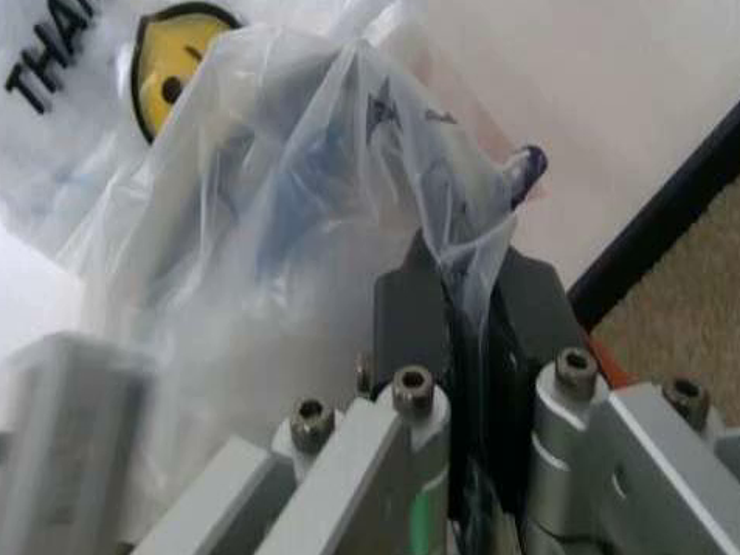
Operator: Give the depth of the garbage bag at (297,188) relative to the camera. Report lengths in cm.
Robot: 15.0 cm.
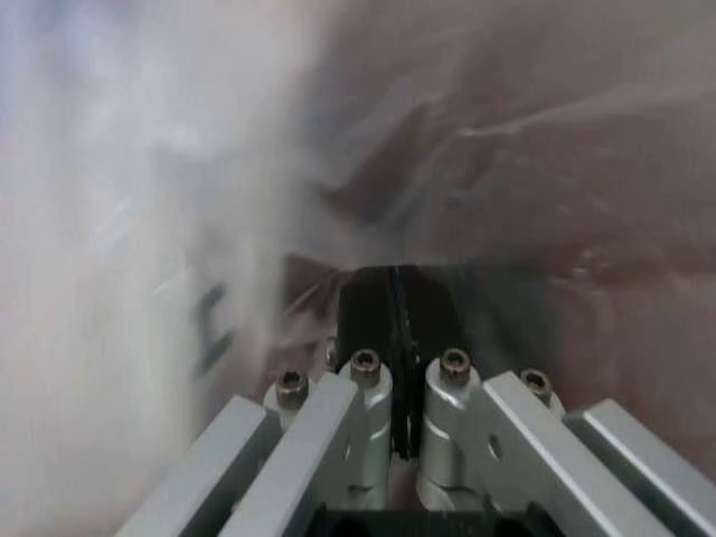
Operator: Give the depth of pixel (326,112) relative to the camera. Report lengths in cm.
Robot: 15.8 cm.
